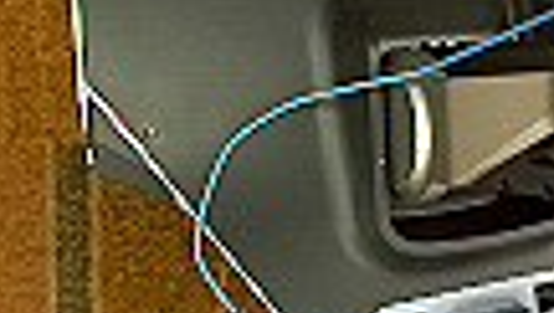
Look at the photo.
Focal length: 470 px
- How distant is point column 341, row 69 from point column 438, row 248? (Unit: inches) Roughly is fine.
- 7 inches
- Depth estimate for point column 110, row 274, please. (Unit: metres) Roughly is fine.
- 0.68 metres
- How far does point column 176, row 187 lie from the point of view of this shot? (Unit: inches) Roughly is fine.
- 15 inches
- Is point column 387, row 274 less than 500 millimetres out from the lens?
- Yes
